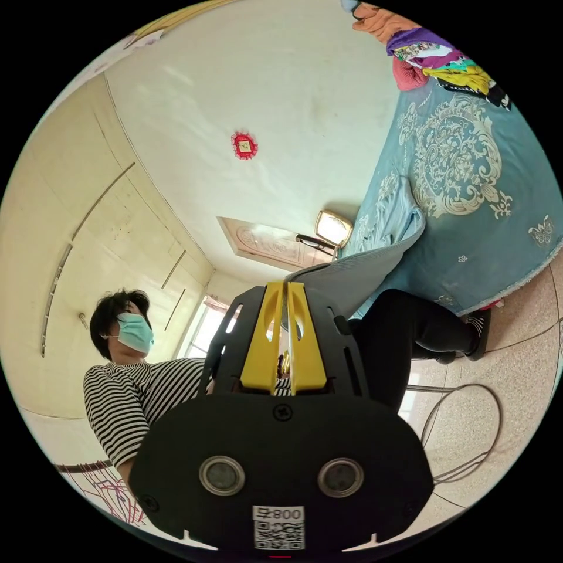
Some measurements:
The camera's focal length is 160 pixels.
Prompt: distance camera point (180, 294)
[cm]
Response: 359.2

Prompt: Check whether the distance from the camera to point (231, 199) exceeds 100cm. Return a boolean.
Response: True

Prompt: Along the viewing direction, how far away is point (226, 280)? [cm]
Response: 449.6

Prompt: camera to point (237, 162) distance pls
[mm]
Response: 1406

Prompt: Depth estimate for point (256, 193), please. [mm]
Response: 1753

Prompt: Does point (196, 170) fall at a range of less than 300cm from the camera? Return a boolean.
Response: True

